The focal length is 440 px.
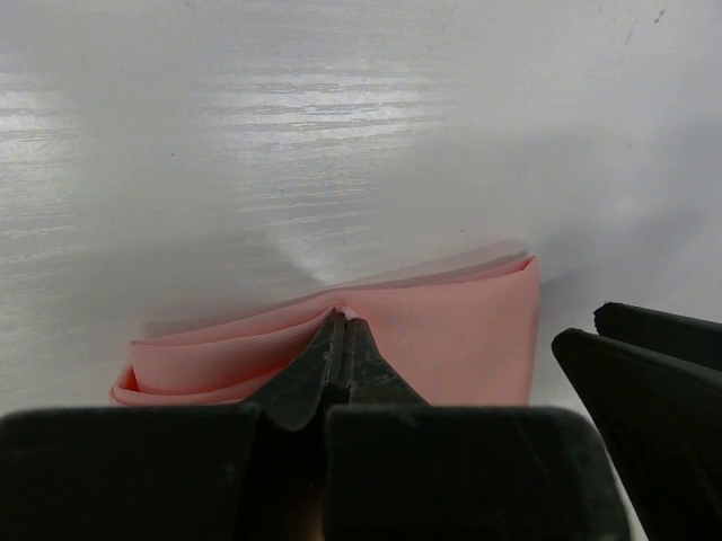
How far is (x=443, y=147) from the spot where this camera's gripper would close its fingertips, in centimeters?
7.0

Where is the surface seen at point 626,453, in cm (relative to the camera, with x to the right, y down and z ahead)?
(8.8, 6.0, 14.7)

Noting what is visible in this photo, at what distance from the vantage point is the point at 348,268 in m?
0.150

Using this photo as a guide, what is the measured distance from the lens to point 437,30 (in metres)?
0.137

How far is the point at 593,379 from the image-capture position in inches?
6.11

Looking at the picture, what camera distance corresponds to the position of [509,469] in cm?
3.1

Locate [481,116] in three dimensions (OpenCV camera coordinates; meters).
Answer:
(0.041, -0.057, 0.155)

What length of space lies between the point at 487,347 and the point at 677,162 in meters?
0.137

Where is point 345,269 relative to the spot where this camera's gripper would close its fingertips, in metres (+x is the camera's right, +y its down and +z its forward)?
(0.000, -0.019, 0.000)

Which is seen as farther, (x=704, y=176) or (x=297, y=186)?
(x=704, y=176)

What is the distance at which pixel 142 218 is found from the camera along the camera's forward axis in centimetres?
11.6

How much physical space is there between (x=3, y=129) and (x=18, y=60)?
0.015m

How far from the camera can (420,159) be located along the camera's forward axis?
14.9 cm

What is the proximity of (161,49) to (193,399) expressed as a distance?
0.321 feet

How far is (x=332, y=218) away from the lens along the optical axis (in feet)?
0.463

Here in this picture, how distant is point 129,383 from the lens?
0.127 m

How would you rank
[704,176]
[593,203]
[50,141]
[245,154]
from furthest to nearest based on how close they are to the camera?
[704,176]
[593,203]
[245,154]
[50,141]

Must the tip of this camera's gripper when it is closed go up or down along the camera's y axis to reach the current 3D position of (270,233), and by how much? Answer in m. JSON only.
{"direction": "up", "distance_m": 0.029}

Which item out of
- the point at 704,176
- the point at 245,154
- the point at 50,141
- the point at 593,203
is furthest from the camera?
the point at 704,176

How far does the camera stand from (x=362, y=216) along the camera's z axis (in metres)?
0.146

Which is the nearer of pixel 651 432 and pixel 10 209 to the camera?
pixel 10 209

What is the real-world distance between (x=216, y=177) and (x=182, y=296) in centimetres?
3.6

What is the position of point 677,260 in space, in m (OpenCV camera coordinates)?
(0.177, -0.009, 0.247)

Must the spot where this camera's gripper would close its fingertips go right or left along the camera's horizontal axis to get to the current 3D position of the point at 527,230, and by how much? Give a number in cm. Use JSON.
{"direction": "right", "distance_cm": 7.4}

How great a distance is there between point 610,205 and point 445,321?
0.102 metres

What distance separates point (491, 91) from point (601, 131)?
6.5cm

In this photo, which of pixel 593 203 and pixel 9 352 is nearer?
pixel 9 352
